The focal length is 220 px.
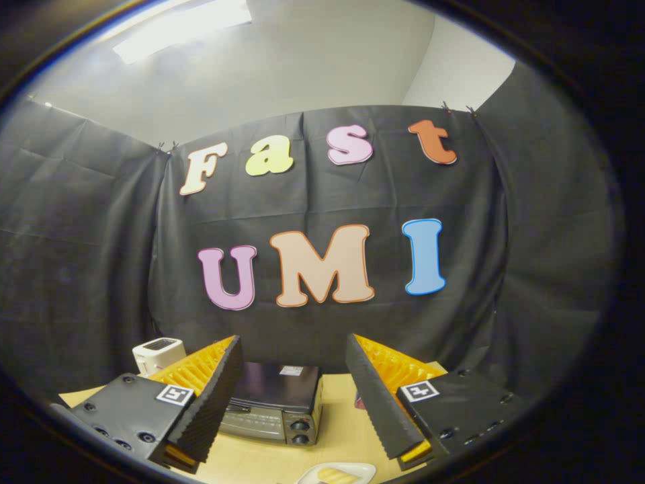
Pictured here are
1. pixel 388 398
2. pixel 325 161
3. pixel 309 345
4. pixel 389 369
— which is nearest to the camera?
pixel 388 398

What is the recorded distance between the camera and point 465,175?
0.739 m

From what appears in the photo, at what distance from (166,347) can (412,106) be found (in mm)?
1608

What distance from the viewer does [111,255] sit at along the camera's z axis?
62.8 centimetres

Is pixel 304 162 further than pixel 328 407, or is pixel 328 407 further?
pixel 304 162

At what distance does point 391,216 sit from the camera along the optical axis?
761 millimetres

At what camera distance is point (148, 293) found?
81.6cm

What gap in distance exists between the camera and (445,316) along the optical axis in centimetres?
68.6

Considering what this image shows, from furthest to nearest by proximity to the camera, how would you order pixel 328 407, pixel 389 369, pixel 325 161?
pixel 325 161, pixel 328 407, pixel 389 369

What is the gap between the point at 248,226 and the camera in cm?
83.1

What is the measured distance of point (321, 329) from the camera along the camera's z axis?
0.744 metres

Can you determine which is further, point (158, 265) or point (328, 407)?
point (158, 265)

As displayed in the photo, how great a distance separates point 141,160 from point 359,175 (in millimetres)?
1144

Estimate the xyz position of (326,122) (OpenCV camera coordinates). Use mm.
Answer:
(33, -629, 873)

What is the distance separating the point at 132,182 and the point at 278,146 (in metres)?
0.786

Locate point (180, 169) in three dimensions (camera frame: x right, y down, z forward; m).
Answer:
(-0.759, -0.468, 0.957)

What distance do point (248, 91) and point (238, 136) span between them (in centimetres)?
85.8

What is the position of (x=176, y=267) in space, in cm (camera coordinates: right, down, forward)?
(-68.8, 13.2, 87.1)

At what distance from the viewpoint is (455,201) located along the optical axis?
73.4 centimetres

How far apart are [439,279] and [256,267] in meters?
0.685

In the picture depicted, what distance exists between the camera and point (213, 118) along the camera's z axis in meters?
1.270

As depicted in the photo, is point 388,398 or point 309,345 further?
point 309,345

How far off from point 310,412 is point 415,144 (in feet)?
3.437
